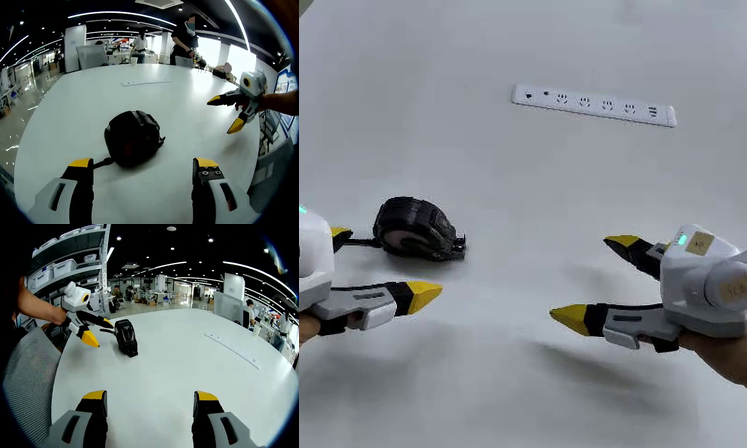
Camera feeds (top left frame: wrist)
[INFO] closer to viewer the point at column 198, row 159 vs the point at column 88, row 79: the point at column 198, row 159
[INFO] the point at column 126, row 42 / the point at column 164, row 65 distance: 568.2 centimetres
[INFO] nearer item, the point at column 152, row 58 vs the point at column 164, row 65: the point at column 164, row 65
[INFO] the point at column 199, row 127 or the point at column 167, row 52 farther away: the point at column 167, row 52
[INFO] depth of the point at column 126, row 42: 503.9 centimetres
[INFO] d(the point at column 88, row 79, the point at column 198, row 159): 63.4 centimetres
